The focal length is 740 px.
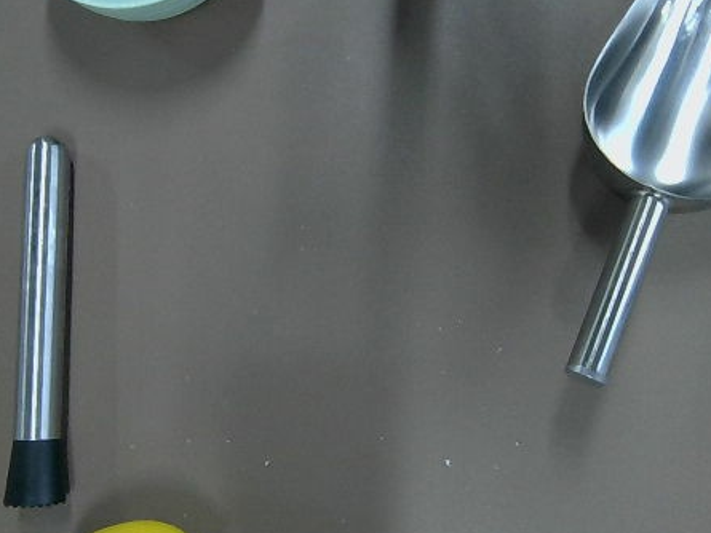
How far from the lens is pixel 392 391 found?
399mm

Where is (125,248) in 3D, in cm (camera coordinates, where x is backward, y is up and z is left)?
(-42.5, 1.1, 13.4)

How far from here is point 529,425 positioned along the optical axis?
0.390 meters

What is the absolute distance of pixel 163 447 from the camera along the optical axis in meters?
0.406

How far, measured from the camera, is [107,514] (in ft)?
1.323

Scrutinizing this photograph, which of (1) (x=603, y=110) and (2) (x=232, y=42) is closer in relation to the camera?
(1) (x=603, y=110)

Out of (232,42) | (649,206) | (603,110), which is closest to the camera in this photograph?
(649,206)

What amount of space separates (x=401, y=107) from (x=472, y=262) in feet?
0.317

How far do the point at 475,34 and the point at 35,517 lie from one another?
0.369 m

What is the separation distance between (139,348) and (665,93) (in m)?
0.312

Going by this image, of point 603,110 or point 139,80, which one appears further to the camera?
point 139,80

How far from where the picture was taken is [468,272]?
1.325ft

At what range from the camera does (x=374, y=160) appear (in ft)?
1.372

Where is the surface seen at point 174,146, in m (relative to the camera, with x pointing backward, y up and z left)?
(-0.431, 0.071, 0.106)

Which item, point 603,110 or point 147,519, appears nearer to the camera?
point 603,110

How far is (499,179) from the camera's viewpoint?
41.0 cm

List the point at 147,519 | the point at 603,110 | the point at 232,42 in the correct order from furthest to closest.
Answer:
the point at 232,42 → the point at 147,519 → the point at 603,110

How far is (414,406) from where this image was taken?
0.396m

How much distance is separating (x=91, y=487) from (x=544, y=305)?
26.9 centimetres

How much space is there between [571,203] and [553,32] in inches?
3.84

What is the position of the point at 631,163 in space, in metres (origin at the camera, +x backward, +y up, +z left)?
(-0.377, 0.051, -0.138)

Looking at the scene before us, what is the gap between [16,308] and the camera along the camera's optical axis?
1.397 ft

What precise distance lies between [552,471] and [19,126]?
1.196ft
